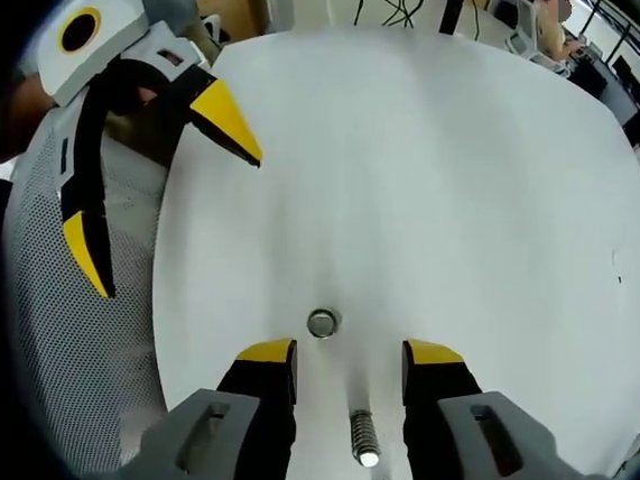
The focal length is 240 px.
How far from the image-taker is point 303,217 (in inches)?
7.21

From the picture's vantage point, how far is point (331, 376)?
0.147 meters

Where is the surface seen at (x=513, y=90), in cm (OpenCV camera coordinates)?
(29.5, -23.6, 21.8)

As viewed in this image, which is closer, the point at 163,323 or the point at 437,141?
the point at 163,323

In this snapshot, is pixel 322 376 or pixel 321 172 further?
pixel 321 172

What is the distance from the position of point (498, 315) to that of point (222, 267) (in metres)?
0.226

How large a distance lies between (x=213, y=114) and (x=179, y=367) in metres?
0.193

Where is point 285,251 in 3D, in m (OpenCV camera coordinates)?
(-0.026, 0.009, 0.177)

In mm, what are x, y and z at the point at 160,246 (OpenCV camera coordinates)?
(-154, 6, 192)

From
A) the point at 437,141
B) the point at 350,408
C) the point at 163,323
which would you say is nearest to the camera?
the point at 350,408

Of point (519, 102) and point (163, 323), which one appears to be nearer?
point (163, 323)

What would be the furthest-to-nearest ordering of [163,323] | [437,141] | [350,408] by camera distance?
1. [437,141]
2. [163,323]
3. [350,408]

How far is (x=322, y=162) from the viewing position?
196 mm

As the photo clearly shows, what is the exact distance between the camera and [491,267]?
15.6cm

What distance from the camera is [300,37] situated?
27.7cm

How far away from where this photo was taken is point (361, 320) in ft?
0.515

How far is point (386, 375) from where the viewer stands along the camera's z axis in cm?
14.4

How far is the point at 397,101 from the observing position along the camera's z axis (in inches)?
8.37

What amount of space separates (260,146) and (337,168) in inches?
3.12

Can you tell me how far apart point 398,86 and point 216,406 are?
306 millimetres

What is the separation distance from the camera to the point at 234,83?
0.249 metres

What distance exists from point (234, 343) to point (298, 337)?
51 mm

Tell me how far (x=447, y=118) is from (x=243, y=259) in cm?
24.3
